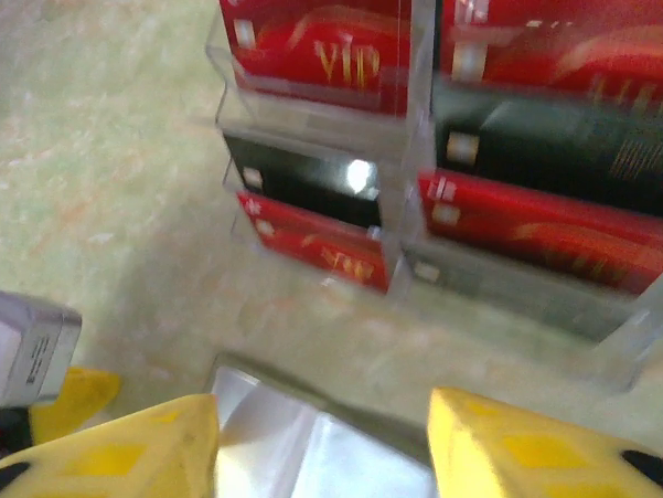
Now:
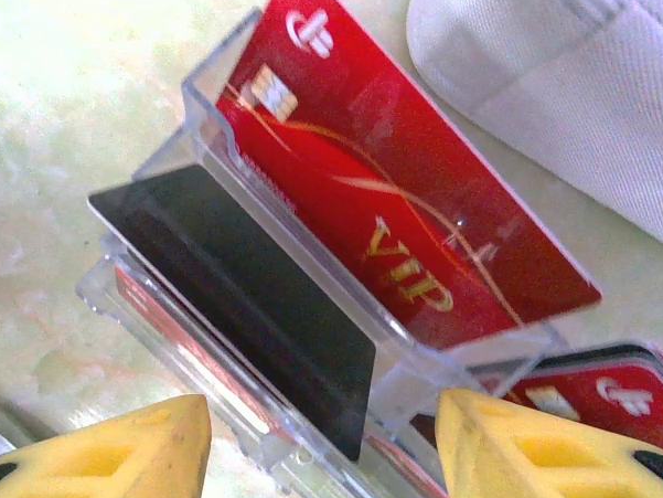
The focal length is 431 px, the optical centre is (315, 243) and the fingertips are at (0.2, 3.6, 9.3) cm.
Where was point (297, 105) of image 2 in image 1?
[253, 24]
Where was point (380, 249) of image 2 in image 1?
[329, 60]
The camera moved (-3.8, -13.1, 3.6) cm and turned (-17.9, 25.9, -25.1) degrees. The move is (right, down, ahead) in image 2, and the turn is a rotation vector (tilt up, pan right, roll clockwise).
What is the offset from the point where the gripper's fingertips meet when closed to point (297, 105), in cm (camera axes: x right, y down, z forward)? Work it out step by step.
Match in image 1: (253, 24)
Lens distortion: small
With the camera's turn undone = (253, 24) rotated by (17.9, -25.9, 25.1) degrees = (173, -301)
Disparity in y = -301 − 105 = -406 px
Pixels from centre = -301 − 243 = -544 px
Depth = (focal length × move down − pixels from centre × move ahead) ÷ disparity = (431 × (-13.1) − (-544) × 3.6) ÷ (-406) = (-5646.1 − (-1958.4)) ÷ (-406) = -3687.7 ÷ (-406) = 9.1 cm
Right of the camera = (x − centre x) × depth ÷ focal length = (297 − 315) × 9.1 ÷ 431 = -0.4 cm
Down from the camera = (y − centre y) × depth ÷ focal length = (105 − 243) × 9.1 ÷ 431 = -2.9 cm
From the fingertips = (right, down, depth) − fingertips = (-0.4, -2.9, 9.1) − (0.2, 3.6, 9.3) = (-0.6, -6.5, -0.2) cm
Is that point where the fingertips would close? no
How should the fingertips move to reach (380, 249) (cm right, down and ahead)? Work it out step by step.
Match in image 1: (329, 60)
Lens distortion: small
With the camera's turn undone = (329, 60) rotated by (17.9, -25.9, 25.1) degrees = (247, -160)
Disparity in y = -160 − 249 = -409 px
Pixels from centre = -160 − 243 = -403 px
Depth = (focal length × move down − pixels from centre × move ahead) ÷ disparity = (431 × (-13.1) − (-403) × 3.6) ÷ (-409) = (-5646.1 − (-1450.8)) ÷ (-409) = -4195.3 ÷ (-409) = 10.3 cm
Right of the camera = (x − centre x) × depth ÷ focal length = (380 − 315) × 10.3 ÷ 431 = 1.6 cm
Down from the camera = (y − centre y) × depth ÷ focal length = (249 − 243) × 10.3 ÷ 431 = 0.1 cm
From the fingertips = (right, down, depth) − fingertips = (1.6, 0.1, 10.3) − (0.2, 3.6, 9.3) = (1.4, -3.5, 1.0) cm
Is that point where the fingertips would close? no
